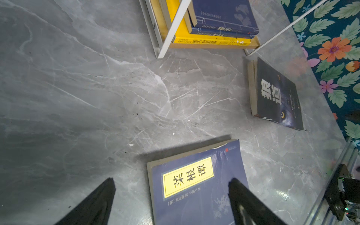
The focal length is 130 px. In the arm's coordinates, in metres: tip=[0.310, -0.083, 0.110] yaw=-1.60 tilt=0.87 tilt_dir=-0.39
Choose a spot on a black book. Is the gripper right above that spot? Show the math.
Black book: pixel (276, 95)
Spot straight below the gripper: (151, 174)
Error right in the image ~ 0.347 m
Error up in the image ~ 0.174 m
Image right, in the arm's axes = (cos(yaw), sin(yaw)) = (cos(-1.60), sin(-1.60)) = (-0.029, -1.000)
Image up, in the arm's axes = (-sin(yaw), cos(yaw)) = (1.000, -0.029)
Move = error right * image right + error up * image up = 0.347 * (-0.029, -1.000) + 0.174 * (1.000, -0.029) = (0.164, -0.352) m
Goal = tip + move = (0.310, -0.083) + (0.164, -0.352) = (0.474, -0.435) m
Length of the move = sqrt(0.164**2 + (-0.352)**2) = 0.388 m
Lined up (within 0.02 m)? 0.388 >= 0.02, so no
